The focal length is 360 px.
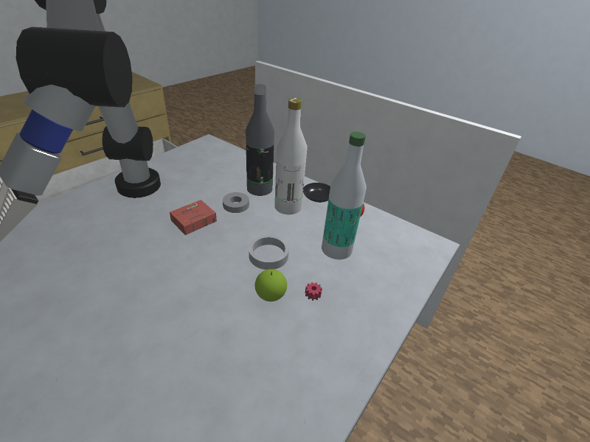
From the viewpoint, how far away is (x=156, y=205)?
38.47 inches

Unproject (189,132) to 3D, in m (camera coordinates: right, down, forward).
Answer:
(-0.813, -0.682, 2.798)

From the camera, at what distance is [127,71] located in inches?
19.43

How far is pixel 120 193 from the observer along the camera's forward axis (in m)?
0.997

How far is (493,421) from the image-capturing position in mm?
1232

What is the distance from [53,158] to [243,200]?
55.3 cm

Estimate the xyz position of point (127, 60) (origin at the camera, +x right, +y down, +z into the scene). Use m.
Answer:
(-0.227, -0.218, 0.492)

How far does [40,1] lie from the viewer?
0.642 m

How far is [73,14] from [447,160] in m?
1.004

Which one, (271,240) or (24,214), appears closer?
(24,214)

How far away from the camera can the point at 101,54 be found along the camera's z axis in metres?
0.422

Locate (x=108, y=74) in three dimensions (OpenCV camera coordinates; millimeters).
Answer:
(-225, -178, 437)

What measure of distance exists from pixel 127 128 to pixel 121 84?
45.4cm

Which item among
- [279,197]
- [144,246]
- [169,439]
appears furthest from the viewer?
[279,197]

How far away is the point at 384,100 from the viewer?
1.153 m

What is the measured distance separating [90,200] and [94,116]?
0.782 m

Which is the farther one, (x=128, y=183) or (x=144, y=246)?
(x=128, y=183)

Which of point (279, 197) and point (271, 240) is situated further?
point (279, 197)

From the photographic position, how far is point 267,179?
3.345 ft

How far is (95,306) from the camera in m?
0.711

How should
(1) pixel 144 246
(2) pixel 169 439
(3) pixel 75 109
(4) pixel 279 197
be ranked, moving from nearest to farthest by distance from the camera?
1. (3) pixel 75 109
2. (2) pixel 169 439
3. (1) pixel 144 246
4. (4) pixel 279 197

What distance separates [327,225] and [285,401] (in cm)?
37.8

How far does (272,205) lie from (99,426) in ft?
2.063
